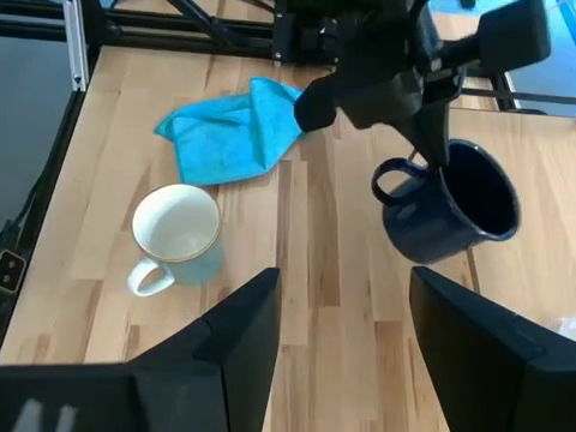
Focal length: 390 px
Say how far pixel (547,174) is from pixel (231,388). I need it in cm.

52

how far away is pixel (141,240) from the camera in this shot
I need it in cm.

42

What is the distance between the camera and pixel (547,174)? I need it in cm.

46

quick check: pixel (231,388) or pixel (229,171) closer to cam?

pixel (231,388)

